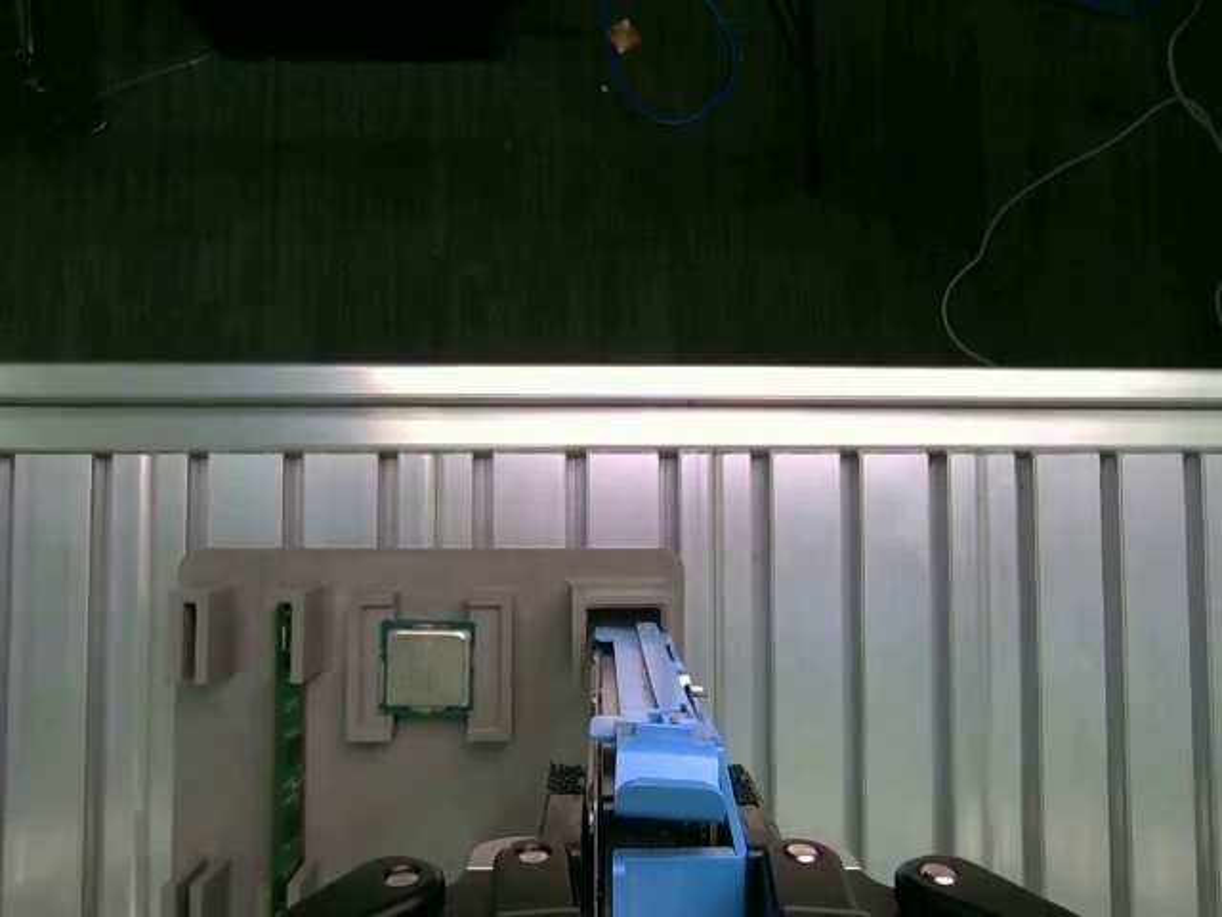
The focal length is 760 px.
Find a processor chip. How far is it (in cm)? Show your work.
Pixel: (426, 654)
Edges: (427, 621), (427, 715)
Span in pixels = 715 - 621 = 94 px
Real span ~ 3.6 cm
Distance = focal length * real span / span in pixels = 760 * 3.6 / 94 = 29.1 cm
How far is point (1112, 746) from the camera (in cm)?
33.1
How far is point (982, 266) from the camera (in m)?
1.192
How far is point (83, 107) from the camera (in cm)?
111.6
